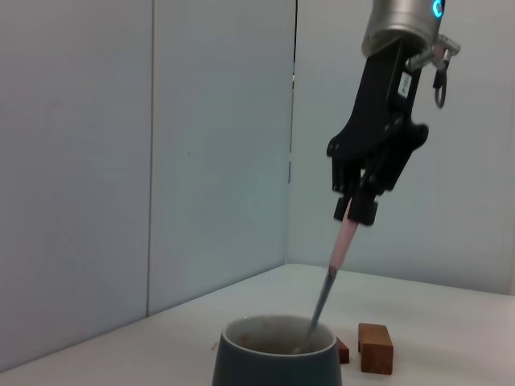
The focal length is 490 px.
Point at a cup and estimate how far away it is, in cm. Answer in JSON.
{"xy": [258, 345], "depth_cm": 36.4}
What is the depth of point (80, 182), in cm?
53.2
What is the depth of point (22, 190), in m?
0.473
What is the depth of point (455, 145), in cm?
86.2
